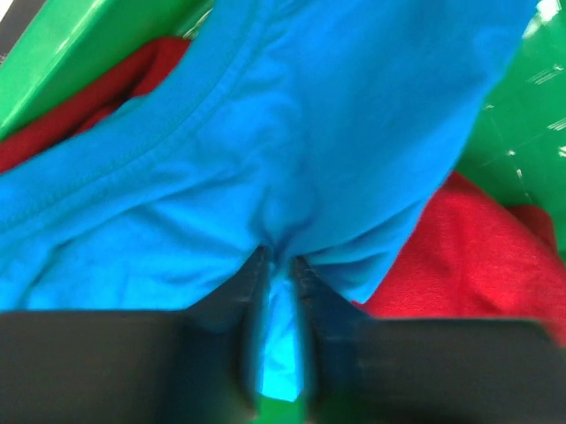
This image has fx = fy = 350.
How far back from the lens is the surface at [235, 34] (mm)?
Answer: 134
What's the as-the-crow-flies distance from the green bin at [80, 53] to the blue t-shirt at [293, 132] (mm)?
Answer: 82
Which has more distance from the camera: the green bin at [80, 53] or the blue t-shirt at [293, 132]?
Answer: blue t-shirt
